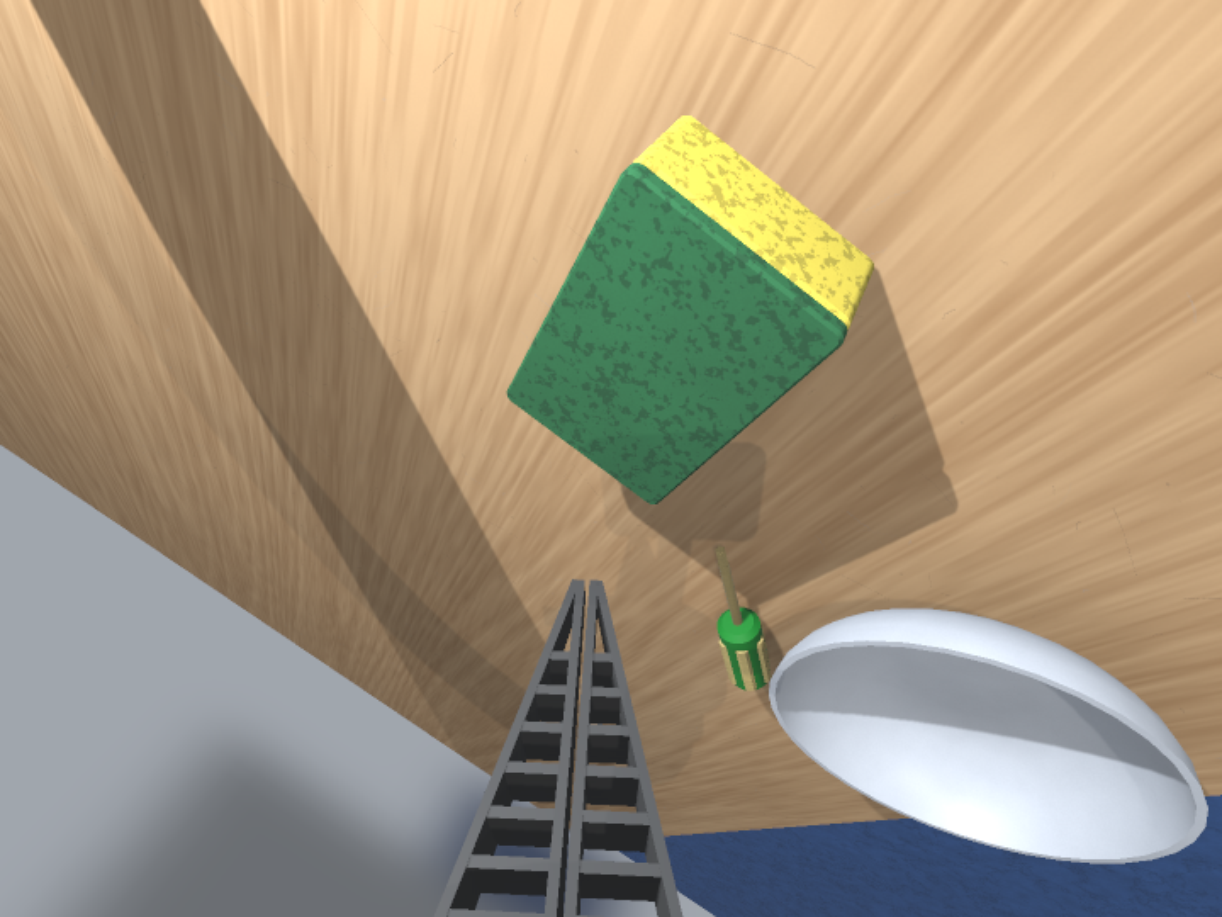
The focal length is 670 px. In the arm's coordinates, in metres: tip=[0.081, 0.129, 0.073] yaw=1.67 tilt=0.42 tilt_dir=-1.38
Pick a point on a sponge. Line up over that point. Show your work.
Sponge: pixel (686, 313)
Going straight down, the gripper lands at: (737, 338)
Offset right in the picture ≈ -0.016 m
Offset up in the picture ≈ 0.003 m
Picture right, in the arm's axes = (cos(yaw), sin(yaw)) = (cos(1.67), sin(1.67)) = (-0.099, 0.995)
Picture up, in the arm's axes = (-sin(yaw), cos(yaw)) = (-0.995, -0.099)
Move = offset right × picture right + offset up × picture up = -0.016 × (-0.099, 0.995) + 0.003 × (-0.995, -0.099) = (-0.001, -0.016) m
Target = tip + move = (0.081, 0.129) + (-0.001, -0.016) = (0.080, 0.113) m
Length of the move = √((-0.001)² + (-0.016)²) = 0.016 m
Lined up before moving (within 0.02 m)? 0.016 < 0.02, so yes
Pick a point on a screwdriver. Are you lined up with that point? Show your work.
Screwdriver: pixel (740, 637)
Going straight down, the gripper lands at: (737, 338)
Offset right in the picture ≈ 0.025 m
Offset up in the picture ≈ -0.193 m
Picture right, in the arm's axes = (cos(yaw), sin(yaw)) = (cos(1.67), sin(1.67)) = (-0.099, 0.995)
Picture up, in the arm's axes = (-sin(yaw), cos(yaw)) = (-0.995, -0.099)
Move = offset right × picture right + offset up × picture up = 0.025 × (-0.099, 0.995) + (-0.193) × (-0.995, -0.099) = (0.190, 0.044) m
Target = tip + move = (0.081, 0.129) + (0.190, 0.044) = (0.271, 0.173) m
Length of the move = √(0.190² + 0.044²) = 0.195 m
Lined up (within 0.02 m)? 0.195 ≥ 0.02, so no
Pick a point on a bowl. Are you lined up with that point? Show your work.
Bowl: pixel (990, 736)
Going straight down, the gripper lands at: (737, 338)
Offset right in the picture ≈ 0.149 m
Offset up in the picture ≈ -0.210 m
Picture right, in the arm's axes = (cos(yaw), sin(yaw)) = (cos(1.67), sin(1.67)) = (-0.099, 0.995)
Picture up, in the arm's axes = (-sin(yaw), cos(yaw)) = (-0.995, -0.099)
Move = offset right × picture right + offset up × picture up = 0.149 × (-0.099, 0.995) + (-0.210) × (-0.995, -0.099) = (0.194, 0.169) m
Target = tip + move = (0.081, 0.129) + (0.194, 0.169) = (0.275, 0.298) m
Length of the move = √(0.194² + 0.169²) = 0.257 m
Lined up (within 0.02 m)? 0.257 ≥ 0.02, so no
